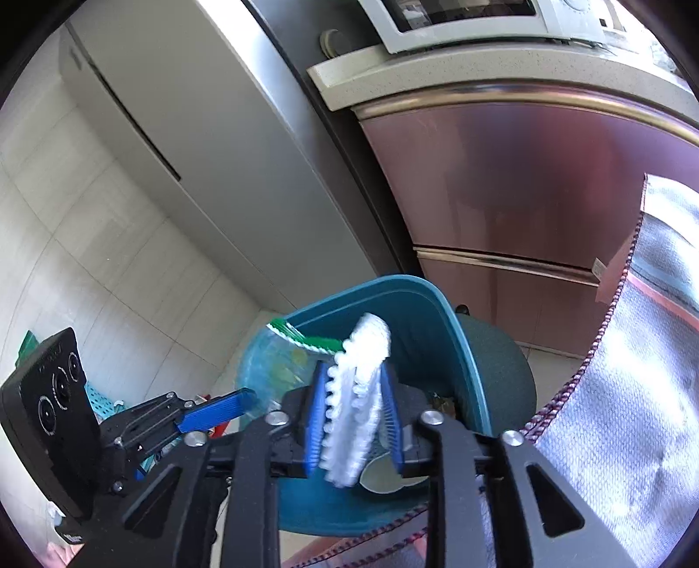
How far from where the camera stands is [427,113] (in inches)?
11.68

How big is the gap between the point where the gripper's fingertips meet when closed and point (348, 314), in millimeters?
121

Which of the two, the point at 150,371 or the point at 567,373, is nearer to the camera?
the point at 567,373

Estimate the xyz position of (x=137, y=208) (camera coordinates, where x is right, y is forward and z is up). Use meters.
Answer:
(-0.925, 0.834, 0.407)

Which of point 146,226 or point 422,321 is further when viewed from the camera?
point 146,226

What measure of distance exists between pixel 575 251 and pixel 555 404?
425 mm

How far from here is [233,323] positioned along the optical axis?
1.352 m

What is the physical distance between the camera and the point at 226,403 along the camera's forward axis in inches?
6.15

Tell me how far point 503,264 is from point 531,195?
18.3cm

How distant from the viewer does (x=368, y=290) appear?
229mm

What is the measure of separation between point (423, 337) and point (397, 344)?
36mm

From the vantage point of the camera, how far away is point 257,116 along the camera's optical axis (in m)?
0.321

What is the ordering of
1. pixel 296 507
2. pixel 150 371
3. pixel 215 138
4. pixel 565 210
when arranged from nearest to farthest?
pixel 296 507
pixel 565 210
pixel 215 138
pixel 150 371

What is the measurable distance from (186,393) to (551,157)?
161.0 centimetres

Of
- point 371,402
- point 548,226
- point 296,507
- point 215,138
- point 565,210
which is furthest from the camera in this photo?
point 215,138

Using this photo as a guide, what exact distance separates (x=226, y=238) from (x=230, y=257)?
16.4 centimetres

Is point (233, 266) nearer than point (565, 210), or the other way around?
point (565, 210)

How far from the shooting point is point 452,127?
0.298m

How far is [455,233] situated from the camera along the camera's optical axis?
483mm

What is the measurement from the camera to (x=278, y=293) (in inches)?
41.29

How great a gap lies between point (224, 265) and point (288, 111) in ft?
3.047

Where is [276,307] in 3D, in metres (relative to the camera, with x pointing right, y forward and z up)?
(-0.360, 1.268, -0.026)

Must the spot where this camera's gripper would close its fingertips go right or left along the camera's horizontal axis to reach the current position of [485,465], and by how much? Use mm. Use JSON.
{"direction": "right", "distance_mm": 43}

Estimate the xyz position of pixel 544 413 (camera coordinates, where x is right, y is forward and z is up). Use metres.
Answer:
(0.075, 0.077, -0.043)

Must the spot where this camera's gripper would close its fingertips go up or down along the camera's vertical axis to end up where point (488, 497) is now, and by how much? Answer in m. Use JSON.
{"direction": "down", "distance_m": 0.025}

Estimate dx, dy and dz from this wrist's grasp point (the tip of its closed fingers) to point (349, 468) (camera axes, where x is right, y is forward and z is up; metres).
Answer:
(-0.002, -0.021, -0.041)

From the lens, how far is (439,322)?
19.8 cm
